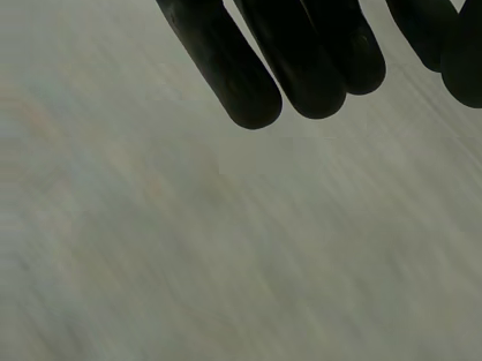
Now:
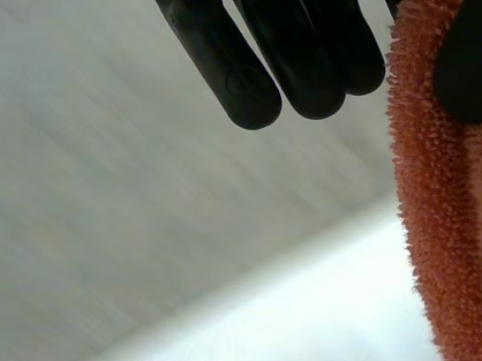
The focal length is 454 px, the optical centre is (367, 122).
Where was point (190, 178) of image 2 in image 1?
[413, 294]
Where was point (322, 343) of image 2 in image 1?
out of view
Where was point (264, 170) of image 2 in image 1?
[477, 263]
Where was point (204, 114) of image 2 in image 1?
[405, 228]
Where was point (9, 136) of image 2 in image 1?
[252, 304]
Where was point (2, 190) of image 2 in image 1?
[261, 357]
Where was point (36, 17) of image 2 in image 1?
[243, 191]
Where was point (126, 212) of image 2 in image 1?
[367, 347]
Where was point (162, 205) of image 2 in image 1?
[396, 330]
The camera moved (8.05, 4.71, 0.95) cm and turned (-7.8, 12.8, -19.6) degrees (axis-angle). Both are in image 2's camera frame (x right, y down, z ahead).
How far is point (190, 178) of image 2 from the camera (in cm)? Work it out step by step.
In image 1: (413, 294)
Lens distortion: small
Without the rotation = (413, 294) rotated by (7.8, -12.8, 19.6) degrees = (264, 218)
Disparity in x = 264 − 190 = 74 px
Pixels from centre = 264 − 367 = -103 px
Depth = (focal length × move right − pixels from centre × move ahead) / disparity = (454 × 8.05 − (-103) × 0.95) / 74 = (3654.7 − (-97.85)) / 74 = 3752.55 / 74 = 50.7 cm
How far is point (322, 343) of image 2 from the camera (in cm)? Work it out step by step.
In image 1: out of view, so can't triangulate
Depth by eye ≈ 43.5 cm
